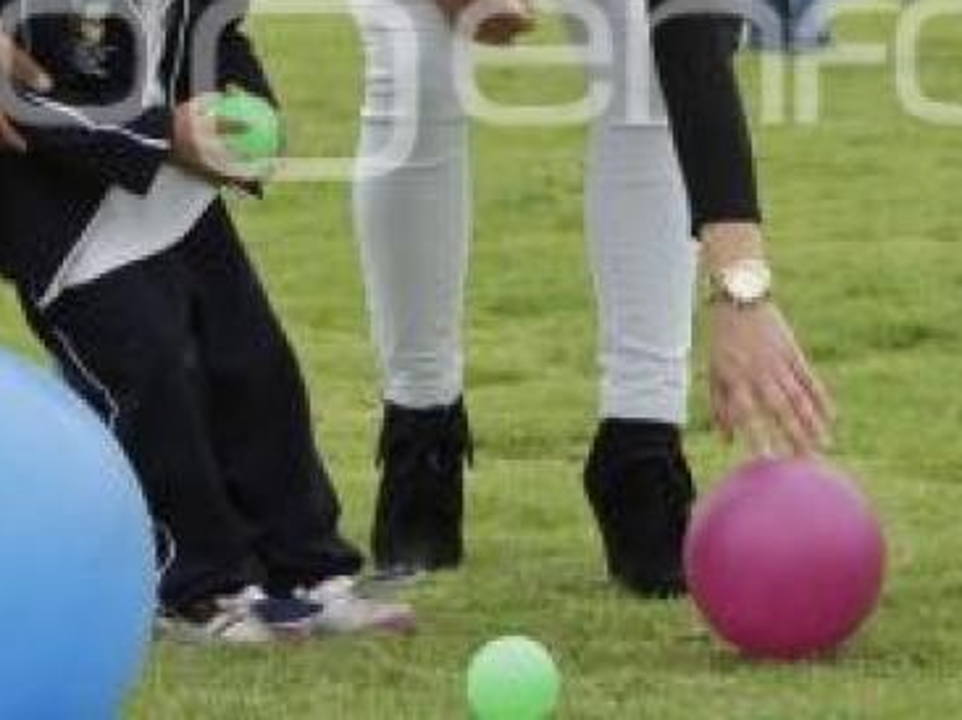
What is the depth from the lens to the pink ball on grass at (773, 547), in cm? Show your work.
Edges: (785, 458), (785, 661)
Real size across the line of sight ~ 26.6 cm
Size in pixels = 661 - 458 = 203 px
Focal length ~ 3490 px
Depth = focal length * real size / size in pixels = 3490 * 26.6 / 203 = 457.3 cm
